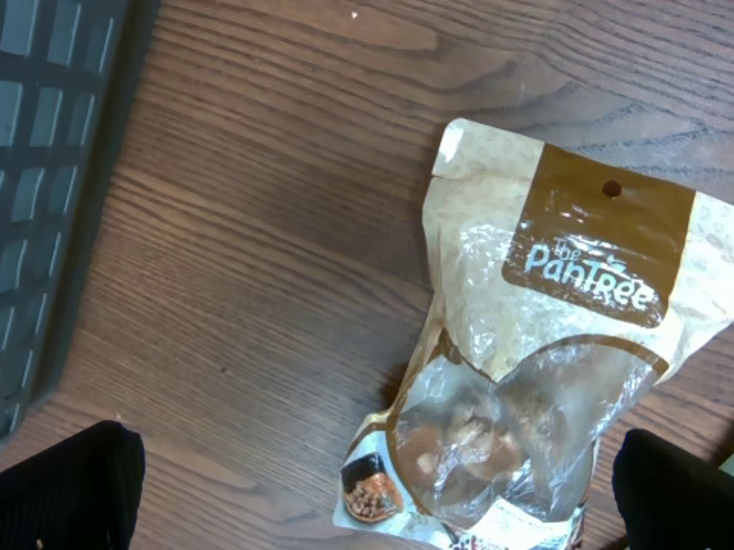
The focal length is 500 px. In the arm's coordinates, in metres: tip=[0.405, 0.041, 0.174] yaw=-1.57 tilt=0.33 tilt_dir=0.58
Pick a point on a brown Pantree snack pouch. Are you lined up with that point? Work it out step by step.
Brown Pantree snack pouch: pixel (597, 266)
Where the gripper would land: (431, 289)
Error right in the picture: about 0.072 m
Error up in the picture: about 0.018 m
Picture right, in the arm's axes = (cos(yaw), sin(yaw)) = (cos(-1.57), sin(-1.57)) = (0.001, -1.000)
Picture up, in the arm's axes = (-sin(yaw), cos(yaw)) = (1.000, 0.001)
Move = error right * picture right + error up * picture up = 0.072 * (0.001, -1.000) + 0.018 * (1.000, 0.001) = (0.018, -0.072) m
Goal = tip + move = (0.405, 0.041) + (0.018, -0.072) = (0.423, -0.031) m
Distance to move = sqrt(0.018^2 + (-0.072)^2) = 0.074 m
Lined up (within 0.02 m)? 0.074 >= 0.02, so no
